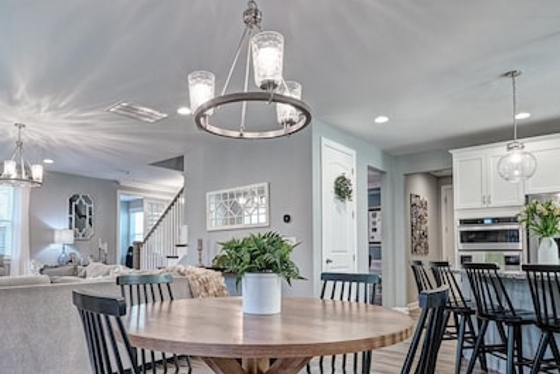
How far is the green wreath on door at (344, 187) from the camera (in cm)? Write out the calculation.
Edges: (343, 173), (343, 202)
Physical size ≈ 37.1 cm
Size in the image = 202 - 173 = 29 px
Focal length ≈ 410 px
Distance = focal length * physical size / size in the image = 410 * 37.1 / 29 = 524.5 cm
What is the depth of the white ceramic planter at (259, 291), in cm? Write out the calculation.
Edges: (261, 273), (261, 315)
Physical size ≈ 17.8 cm
Size in the image = 315 - 273 = 42 px
Distance = focal length * physical size / size in the image = 410 * 17.8 / 42 = 173.8 cm
